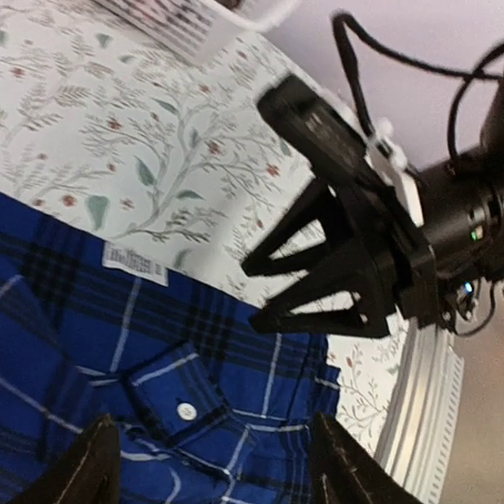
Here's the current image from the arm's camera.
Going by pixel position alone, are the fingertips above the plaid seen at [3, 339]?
No.
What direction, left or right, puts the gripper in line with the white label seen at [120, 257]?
It's left for the white label seen at [120, 257].
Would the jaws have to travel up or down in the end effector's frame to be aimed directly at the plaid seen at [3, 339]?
In the tool frame, the vertical direction toward the plaid seen at [3, 339] is down.
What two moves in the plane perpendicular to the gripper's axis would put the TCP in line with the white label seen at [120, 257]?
The gripper should go 2.7 inches to the left and 1.6 inches down.
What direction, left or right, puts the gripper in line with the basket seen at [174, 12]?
It's left for the basket seen at [174, 12].
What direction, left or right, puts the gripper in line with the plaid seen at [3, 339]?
It's left for the plaid seen at [3, 339].
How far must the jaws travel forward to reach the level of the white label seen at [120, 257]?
Around 6.9 inches to go.
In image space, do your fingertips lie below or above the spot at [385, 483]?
In the photo, the fingertips are above the spot at [385, 483].
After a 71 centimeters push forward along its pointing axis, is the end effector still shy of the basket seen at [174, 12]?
no
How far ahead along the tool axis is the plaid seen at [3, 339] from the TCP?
It's 2.4 inches.
